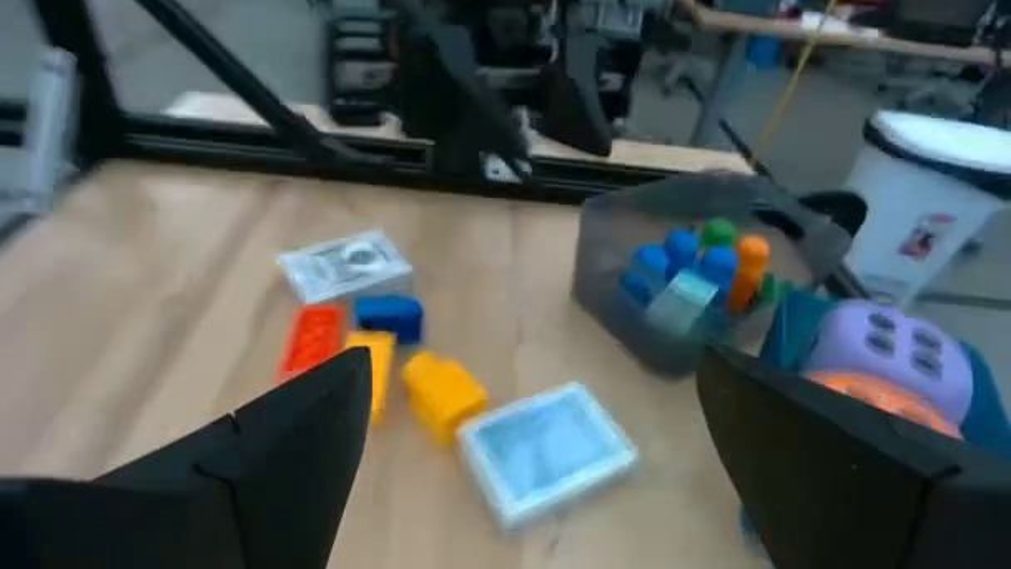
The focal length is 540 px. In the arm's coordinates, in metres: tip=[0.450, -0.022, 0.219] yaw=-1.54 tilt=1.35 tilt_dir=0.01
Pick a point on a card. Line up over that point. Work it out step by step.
Card: at (547, 446)
Spot straight below the gripper: below the picture
Offset right in the picture ~ 0.047 m
Offset up in the picture ~ 0.131 m
Picture right, in the arm's axes = (cos(yaw), sin(yaw)) = (cos(-1.54), sin(-1.54)) = (0.031, -1.000)
Picture up, in the arm's axes = (-sin(yaw), cos(yaw)) = (1.000, 0.031)
Move = offset right * picture right + offset up * picture up = 0.047 * (0.031, -1.000) + 0.131 * (1.000, 0.031) = (0.132, -0.043) m
Goal = tip + move = (0.450, -0.022) + (0.132, -0.043) = (0.582, -0.065) m
Distance to move = sqrt(0.132**2 + (-0.043)**2) = 0.139 m
Already lined up (within 0.02 m)? 0.139 >= 0.02, so no
